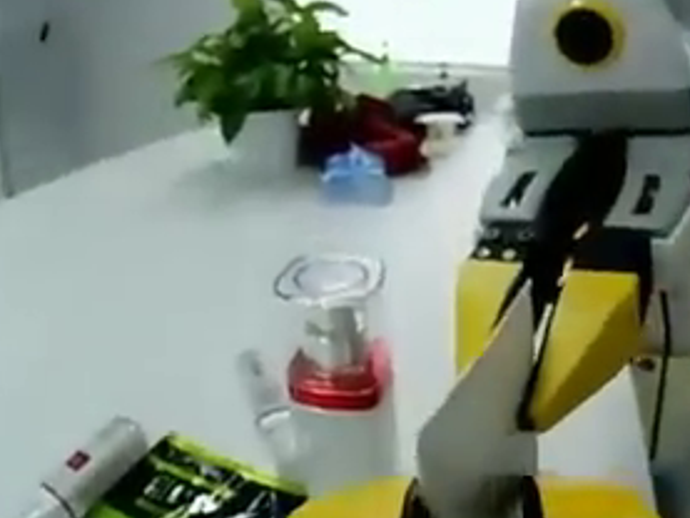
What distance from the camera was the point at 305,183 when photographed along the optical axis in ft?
3.09

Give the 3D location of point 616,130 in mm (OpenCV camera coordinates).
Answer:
(106, -52, 185)

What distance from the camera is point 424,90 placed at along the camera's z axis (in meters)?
1.47

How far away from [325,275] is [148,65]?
263.7cm

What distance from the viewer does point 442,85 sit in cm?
152.9

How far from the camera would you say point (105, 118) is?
8.513 ft

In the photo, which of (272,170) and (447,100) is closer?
(272,170)

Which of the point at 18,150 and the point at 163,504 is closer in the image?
the point at 163,504

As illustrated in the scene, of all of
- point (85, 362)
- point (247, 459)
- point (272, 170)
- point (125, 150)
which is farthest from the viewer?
point (125, 150)

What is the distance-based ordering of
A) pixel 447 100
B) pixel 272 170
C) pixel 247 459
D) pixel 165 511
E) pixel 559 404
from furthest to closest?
1. pixel 447 100
2. pixel 272 170
3. pixel 247 459
4. pixel 165 511
5. pixel 559 404

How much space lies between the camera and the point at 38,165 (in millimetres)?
2822

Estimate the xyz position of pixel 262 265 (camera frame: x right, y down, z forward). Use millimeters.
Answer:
(-97, 7, 618)

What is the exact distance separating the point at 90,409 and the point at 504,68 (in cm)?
205.9

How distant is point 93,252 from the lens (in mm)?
681

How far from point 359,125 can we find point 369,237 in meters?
0.38

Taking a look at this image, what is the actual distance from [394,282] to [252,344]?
0.17m

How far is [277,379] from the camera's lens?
41.1cm

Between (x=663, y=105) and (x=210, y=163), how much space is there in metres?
1.08

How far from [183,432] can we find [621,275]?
31.6cm

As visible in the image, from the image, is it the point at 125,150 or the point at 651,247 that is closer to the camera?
the point at 651,247

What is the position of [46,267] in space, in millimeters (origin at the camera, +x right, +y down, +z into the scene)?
(-411, 13, 636)

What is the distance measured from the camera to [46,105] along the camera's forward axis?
2660mm

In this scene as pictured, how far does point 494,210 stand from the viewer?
182mm
